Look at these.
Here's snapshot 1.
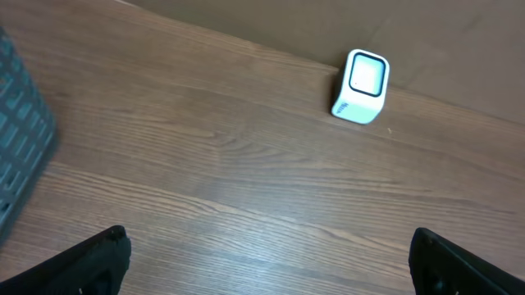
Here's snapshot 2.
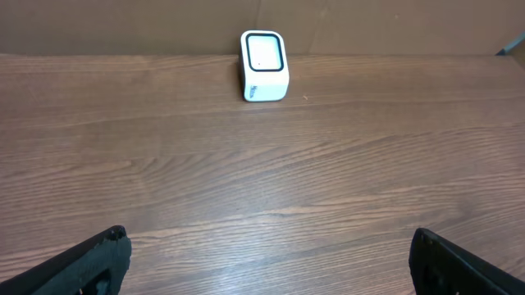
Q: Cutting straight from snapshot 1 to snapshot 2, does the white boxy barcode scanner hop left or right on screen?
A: left
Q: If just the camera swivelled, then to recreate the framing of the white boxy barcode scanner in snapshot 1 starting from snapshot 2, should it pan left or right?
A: left
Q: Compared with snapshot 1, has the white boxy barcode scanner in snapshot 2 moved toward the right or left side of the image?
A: left
